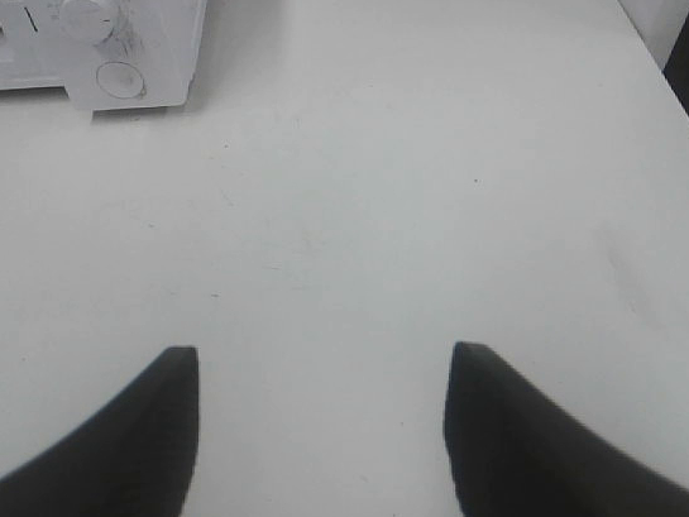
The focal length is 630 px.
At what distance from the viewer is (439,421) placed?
14.50 inches

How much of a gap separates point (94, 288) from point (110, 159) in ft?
0.413

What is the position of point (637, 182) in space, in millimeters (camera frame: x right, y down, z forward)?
(214, -56, 472)

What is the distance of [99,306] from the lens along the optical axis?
420mm

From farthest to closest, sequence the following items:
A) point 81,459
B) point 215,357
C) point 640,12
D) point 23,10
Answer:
point 640,12, point 23,10, point 215,357, point 81,459

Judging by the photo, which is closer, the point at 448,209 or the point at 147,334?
the point at 147,334

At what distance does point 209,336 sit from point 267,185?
13.4cm

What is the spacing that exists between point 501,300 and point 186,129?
0.290 metres

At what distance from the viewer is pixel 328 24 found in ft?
1.991

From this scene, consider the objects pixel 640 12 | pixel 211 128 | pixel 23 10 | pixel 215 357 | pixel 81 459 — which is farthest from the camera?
pixel 640 12

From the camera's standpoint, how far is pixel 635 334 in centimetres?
39.9

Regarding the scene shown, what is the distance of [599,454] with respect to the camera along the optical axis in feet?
0.274

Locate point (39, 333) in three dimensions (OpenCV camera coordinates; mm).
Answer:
(-198, 48, 410)

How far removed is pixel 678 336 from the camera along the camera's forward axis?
0.397 meters

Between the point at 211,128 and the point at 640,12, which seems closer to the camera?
the point at 211,128

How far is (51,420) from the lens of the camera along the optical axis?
374 millimetres

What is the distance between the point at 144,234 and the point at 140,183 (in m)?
0.053

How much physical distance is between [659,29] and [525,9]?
11.9 cm

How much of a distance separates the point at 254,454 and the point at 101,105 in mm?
315

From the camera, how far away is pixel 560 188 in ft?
1.543

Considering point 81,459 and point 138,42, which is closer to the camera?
point 81,459

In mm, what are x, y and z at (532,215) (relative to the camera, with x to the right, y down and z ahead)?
(134, -31, 455)

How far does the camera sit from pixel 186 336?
40.5 cm
